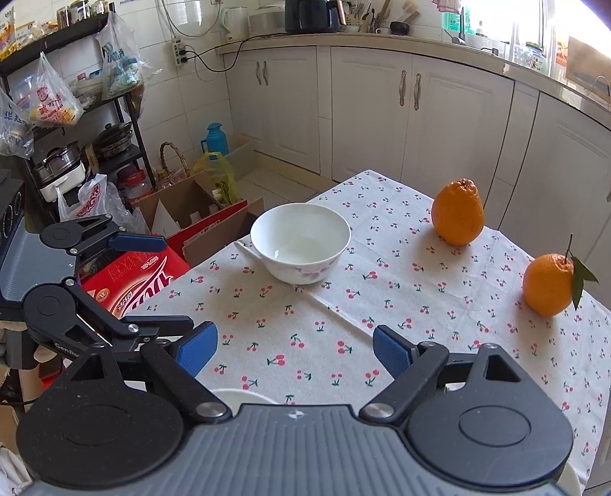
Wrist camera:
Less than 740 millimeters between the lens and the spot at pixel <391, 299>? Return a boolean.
true

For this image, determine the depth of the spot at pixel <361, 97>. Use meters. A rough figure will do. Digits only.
1.01

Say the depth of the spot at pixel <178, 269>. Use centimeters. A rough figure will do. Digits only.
56

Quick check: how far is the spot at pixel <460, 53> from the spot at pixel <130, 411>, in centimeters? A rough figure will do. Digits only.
103

